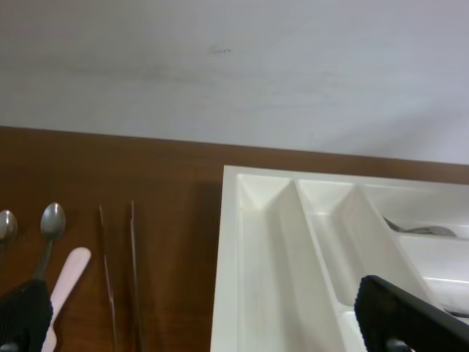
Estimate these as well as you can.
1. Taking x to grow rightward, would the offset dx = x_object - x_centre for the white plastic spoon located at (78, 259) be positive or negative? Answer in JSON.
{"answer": "negative"}
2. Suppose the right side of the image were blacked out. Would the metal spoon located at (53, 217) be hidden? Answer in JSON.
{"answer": "no"}
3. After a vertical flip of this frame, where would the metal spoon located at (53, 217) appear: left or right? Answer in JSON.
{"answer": "left"}
